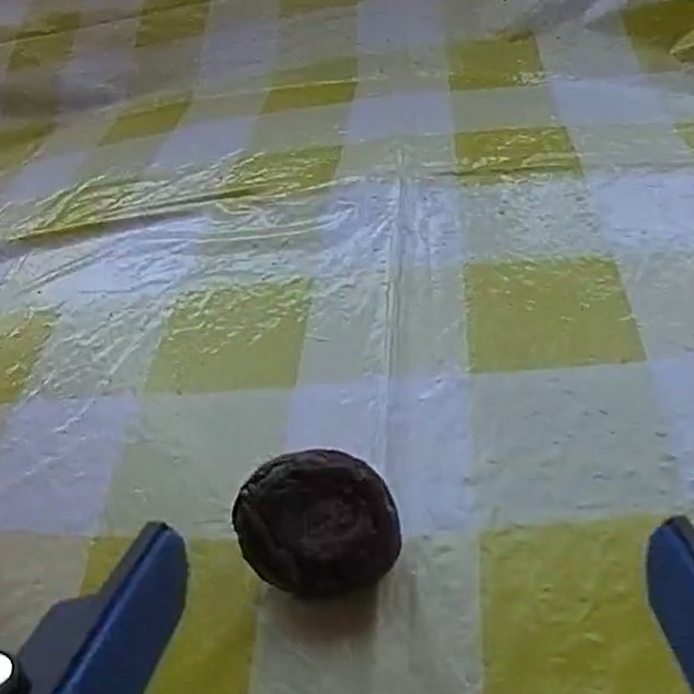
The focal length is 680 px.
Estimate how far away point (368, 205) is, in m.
0.29
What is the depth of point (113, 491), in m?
0.19
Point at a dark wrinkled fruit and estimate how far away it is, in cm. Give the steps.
Pixel: (318, 527)
Opposite edges: (237, 540), (397, 508)
Size in the image = √((397 − 237)² + (540 − 508)²) = 163 px
True size ≈ 3.9 cm
Distance from the camera = focal length × true size ÷ size in the image = 680 × 3.9 ÷ 163 = 16.3 cm
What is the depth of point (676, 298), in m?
0.23
